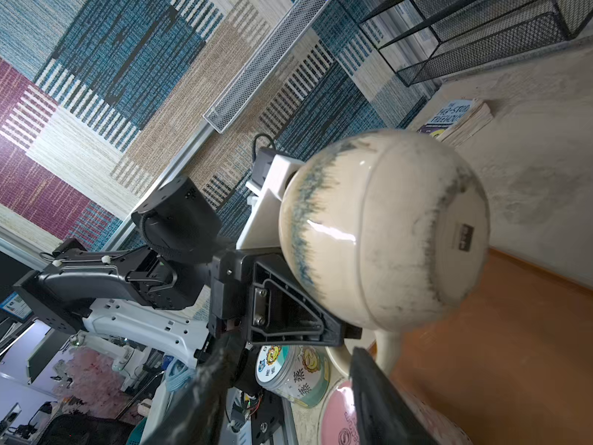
**Question:** Pick the nearer of the spot at pixel (330, 122) and the spot at pixel (547, 57).
**Answer:** Pretty sure it's the spot at pixel (547, 57).

**Question:** between the spot at pixel (352, 148) and the spot at pixel (98, 136) which is further from camera
**Answer:** The spot at pixel (98, 136), it's more distant.

**Question:** Verify: the spot at pixel (286, 386) has smaller depth from the camera than the spot at pixel (288, 81).
**Answer:** Yes.

**Question:** Give the depth of the spot at pixel (38, 188) relative to the camera. I need it in metres.
**Answer:** Around 0.588 m.

**Question:** Please compute the straight-line distance between the spot at pixel (38, 188) and the spot at pixel (547, 57). I need it in metres.
**Answer:** Looks like 1.086 m.

